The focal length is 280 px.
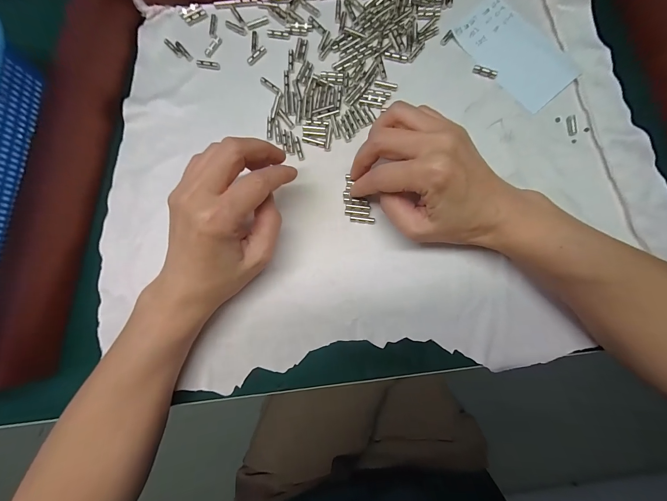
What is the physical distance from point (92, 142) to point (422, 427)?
475 millimetres

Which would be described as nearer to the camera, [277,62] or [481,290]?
[481,290]

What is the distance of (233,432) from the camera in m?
0.612

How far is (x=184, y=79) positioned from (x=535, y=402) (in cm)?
68.9

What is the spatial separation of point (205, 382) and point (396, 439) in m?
0.270

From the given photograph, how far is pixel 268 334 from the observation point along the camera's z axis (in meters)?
0.223

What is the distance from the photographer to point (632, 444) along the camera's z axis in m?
0.379

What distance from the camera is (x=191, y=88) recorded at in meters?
0.251

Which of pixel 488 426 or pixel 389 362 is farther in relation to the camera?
pixel 488 426

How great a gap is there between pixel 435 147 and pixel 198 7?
0.261 m

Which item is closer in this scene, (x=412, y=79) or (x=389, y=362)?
(x=389, y=362)

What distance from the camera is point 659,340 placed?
0.569 ft

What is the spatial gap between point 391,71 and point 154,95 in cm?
21.1

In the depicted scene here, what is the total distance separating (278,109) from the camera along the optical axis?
24.4 cm

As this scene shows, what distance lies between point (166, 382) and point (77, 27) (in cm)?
28.1

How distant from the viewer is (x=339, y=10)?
0.829ft

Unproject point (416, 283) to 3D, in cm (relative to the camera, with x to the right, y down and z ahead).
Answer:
(6.6, 2.6, 22.4)

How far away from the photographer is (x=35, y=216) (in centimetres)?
21.3

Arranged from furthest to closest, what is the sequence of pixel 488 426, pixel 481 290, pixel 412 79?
pixel 488 426 > pixel 412 79 > pixel 481 290

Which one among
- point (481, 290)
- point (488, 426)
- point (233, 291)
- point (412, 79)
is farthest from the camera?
point (488, 426)

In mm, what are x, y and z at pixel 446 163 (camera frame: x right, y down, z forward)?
(66, -51, 164)

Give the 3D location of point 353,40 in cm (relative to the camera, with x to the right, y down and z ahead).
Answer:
(1.7, -18.6, 24.8)

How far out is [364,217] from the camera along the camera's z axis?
231mm
